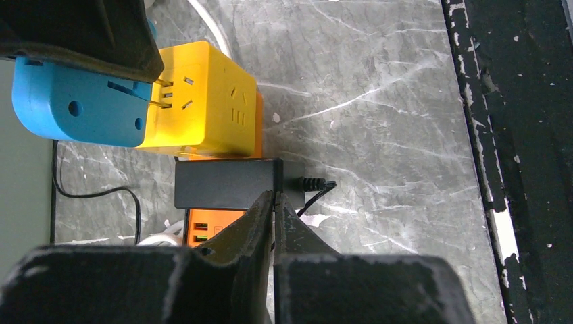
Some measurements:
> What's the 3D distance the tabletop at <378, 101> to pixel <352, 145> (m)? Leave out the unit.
0.037
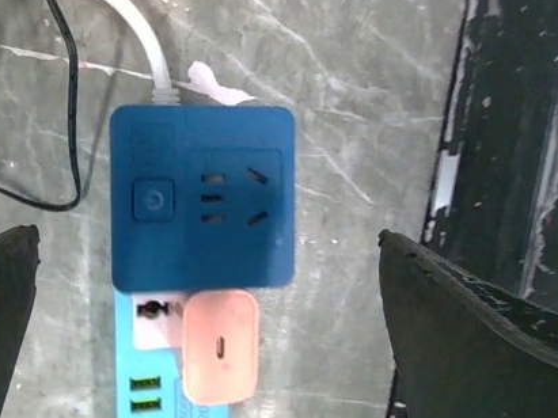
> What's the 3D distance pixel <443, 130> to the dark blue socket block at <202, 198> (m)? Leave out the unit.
0.172
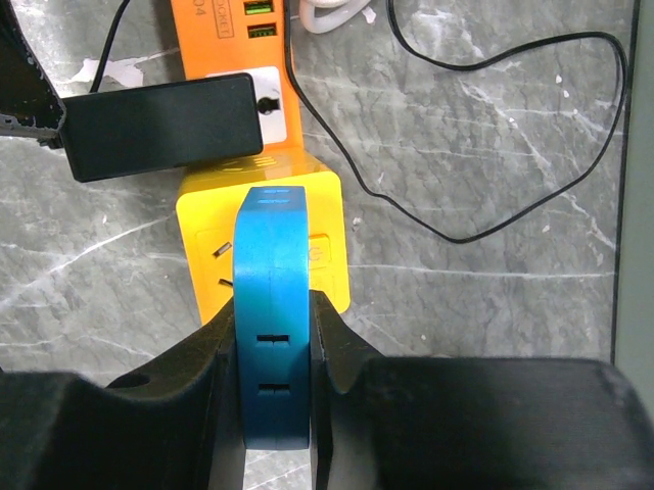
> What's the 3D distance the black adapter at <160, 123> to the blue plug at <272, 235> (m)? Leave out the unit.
0.086
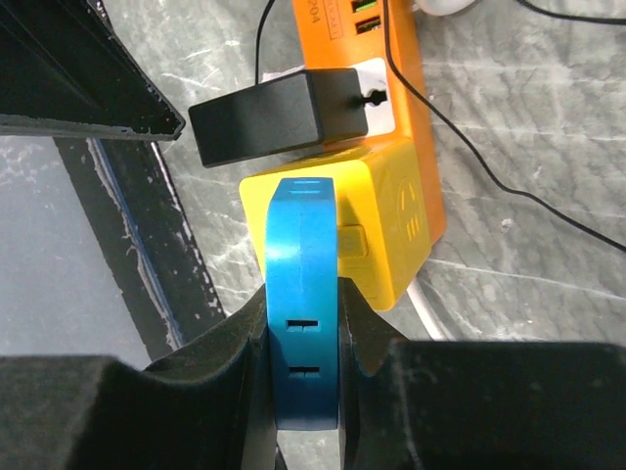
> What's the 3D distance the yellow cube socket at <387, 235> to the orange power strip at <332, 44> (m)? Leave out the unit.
0.102
